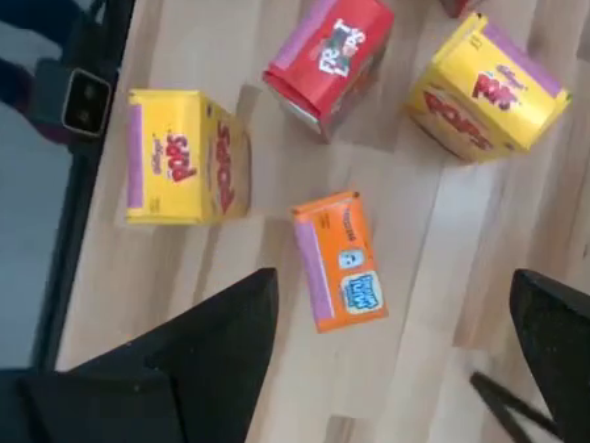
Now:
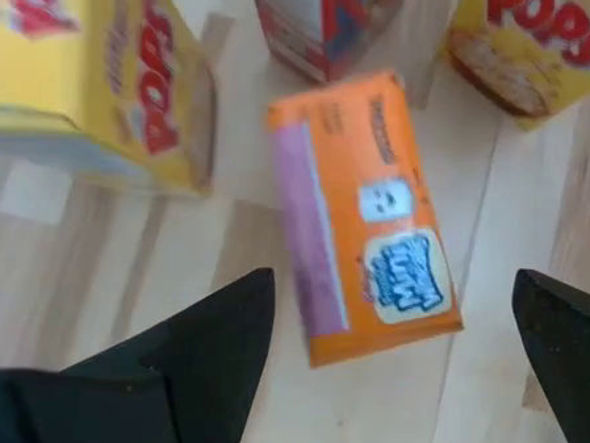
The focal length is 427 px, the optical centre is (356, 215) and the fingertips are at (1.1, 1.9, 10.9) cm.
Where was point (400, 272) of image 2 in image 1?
[358, 291]
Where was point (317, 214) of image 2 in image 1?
[319, 265]
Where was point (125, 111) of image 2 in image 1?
[213, 197]
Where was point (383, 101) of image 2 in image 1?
[349, 211]
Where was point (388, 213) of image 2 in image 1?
[352, 265]
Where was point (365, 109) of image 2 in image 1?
[341, 215]
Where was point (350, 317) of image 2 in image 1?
[334, 311]
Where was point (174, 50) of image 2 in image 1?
[230, 142]
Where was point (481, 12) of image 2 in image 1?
[423, 105]
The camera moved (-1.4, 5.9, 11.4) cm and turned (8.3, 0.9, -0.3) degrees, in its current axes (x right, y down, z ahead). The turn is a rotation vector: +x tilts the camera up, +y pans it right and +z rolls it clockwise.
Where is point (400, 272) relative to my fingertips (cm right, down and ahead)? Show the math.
Match in image 1: (358, 291)
Lens distortion: small
Corrected for the turn = (358, 291) rotated by (-8.3, -0.9, 0.3) degrees = (351, 357)
Shift in y = 357 − 272 = 85 px
Pixels from centre = 357 − 215 = 142 px
Depth = (focal length × move down − pixels from centre × move ahead) / shift = (427 × 5.9 − 142 × 11.4) / 85 = (2519.3 − 1618.8) / 85 = 900.5 / 85 = 10.6 cm
Right of the camera = (x − centre x) × depth / focal length = (400 − 356) × 10.6 / 427 = 1.1 cm
Down from the camera = (y − centre y) × depth / focal length = (272 − 215) × 10.6 / 427 = 1.4 cm
Offset = (right, down, depth) − fingertips = (1.1, 1.4, 10.6) − (1.1, 1.9, 10.9) = (0.0, -0.5, -0.3) cm
If I closed now, would that point be between the fingertips? yes
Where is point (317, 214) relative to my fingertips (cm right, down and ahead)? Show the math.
Match in image 1: (319, 265)
Lens distortion: small
Corrected for the turn = (319, 265) rotated by (-8.3, -0.9, 0.3) degrees = (311, 329)
Shift in y = 329 − 214 = 115 px
Pixels from centre = 329 − 215 = 114 px
Depth = (focal length × move down − pixels from centre × move ahead) / shift = (427 × 5.9 − 114 × 11.4) / 115 = (2519.3 − 1299.6) / 115 = 1219.7 / 115 = 10.6 cm
Right of the camera = (x − centre x) × depth / focal length = (317 − 356) × 10.6 / 427 = -1.0 cm
Down from the camera = (y − centre y) × depth / focal length = (214 − 215) × 10.6 / 427 = 0.0 cm
Offset = (right, down, depth) − fingertips = (-1.0, 0.0, 10.6) − (1.1, 1.9, 10.9) = (-2.1, -1.9, -0.3) cm
If I closed now, would that point be between the fingertips? no
